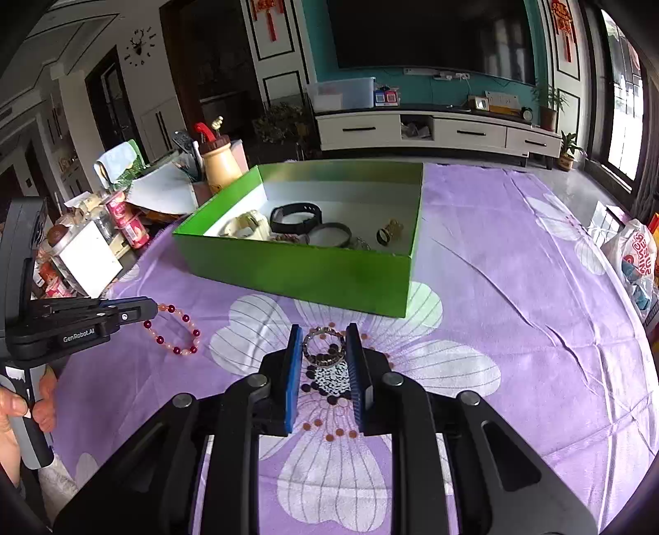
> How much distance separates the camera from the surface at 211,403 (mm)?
69
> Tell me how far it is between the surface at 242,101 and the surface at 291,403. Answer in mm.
4126
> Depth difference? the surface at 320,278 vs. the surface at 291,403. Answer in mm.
147
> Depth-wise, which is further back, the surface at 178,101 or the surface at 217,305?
surface at 178,101
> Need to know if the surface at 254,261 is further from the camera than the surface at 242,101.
No.
